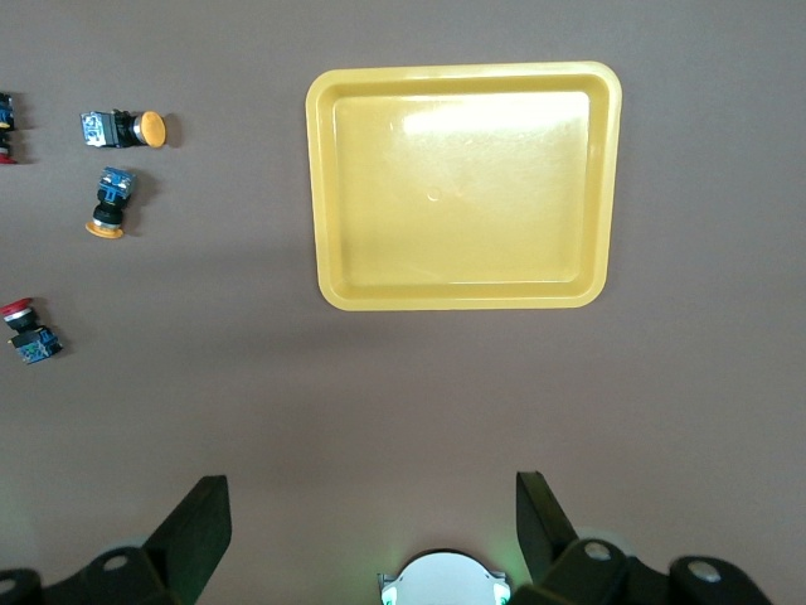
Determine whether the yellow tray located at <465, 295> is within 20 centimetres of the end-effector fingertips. No.
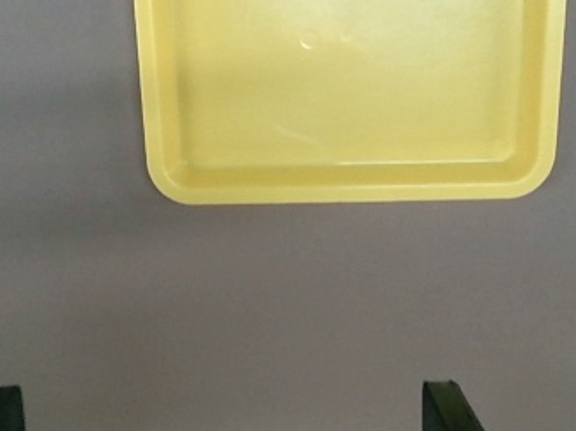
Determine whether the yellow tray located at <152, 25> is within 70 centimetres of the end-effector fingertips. Yes.
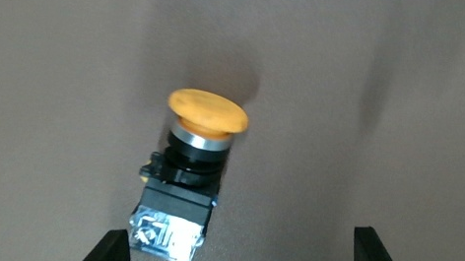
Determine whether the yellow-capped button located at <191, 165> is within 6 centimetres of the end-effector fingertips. Yes.
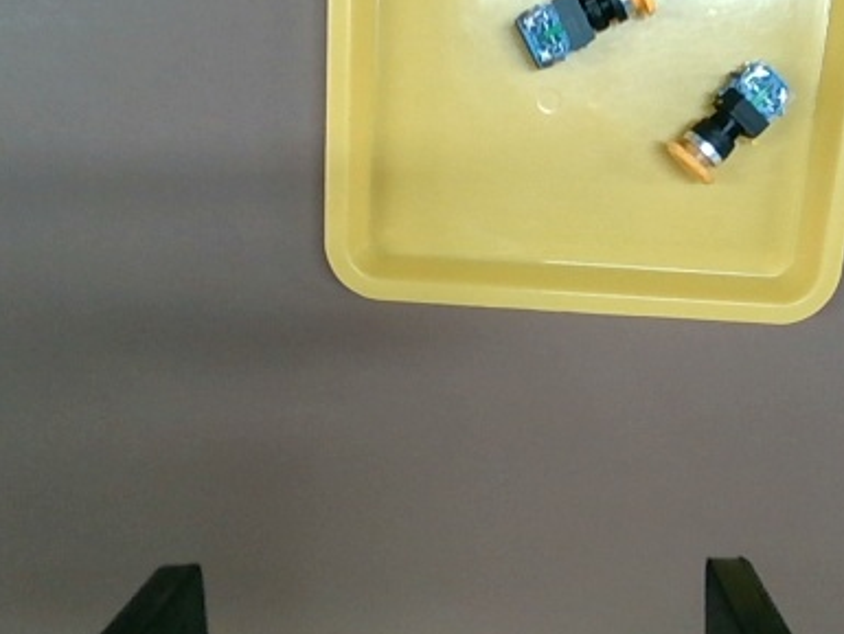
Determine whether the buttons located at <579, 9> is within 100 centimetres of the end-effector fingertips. Yes.
